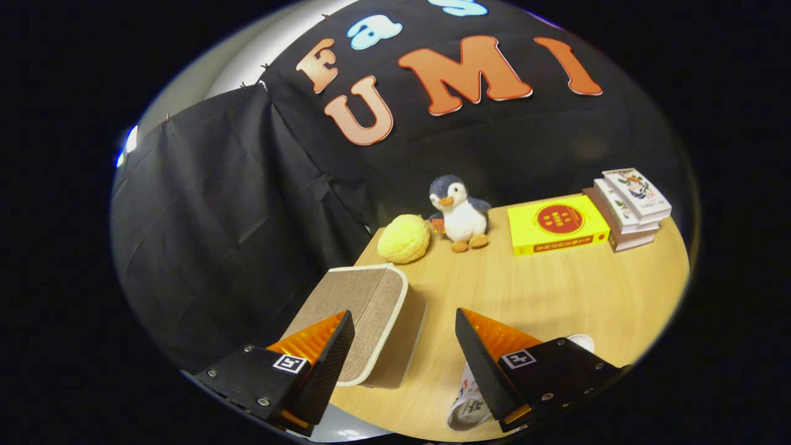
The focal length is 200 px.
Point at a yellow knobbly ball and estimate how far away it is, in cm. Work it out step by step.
Position in the image: (405, 238)
Edge pixels: (384, 230), (427, 247)
Size in pixels = √((427 − 384)² + (247 − 230)²) = 46 px
True size ≈ 13.8 cm
Depth = focal length × true size ÷ size in pixels = 200 × 13.8 ÷ 46 = 60.0 cm
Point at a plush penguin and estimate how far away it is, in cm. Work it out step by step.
Position in the image: (462, 209)
Edge pixels: (434, 213), (487, 213)
Size in pixels = 487 − 434 = 53 px
True size ≈ 15.2 cm
Depth = focal length × true size ÷ size in pixels = 200 × 15.2 ÷ 53 = 57.4 cm
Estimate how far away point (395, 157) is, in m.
0.786
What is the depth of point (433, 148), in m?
0.682
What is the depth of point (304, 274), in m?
0.941
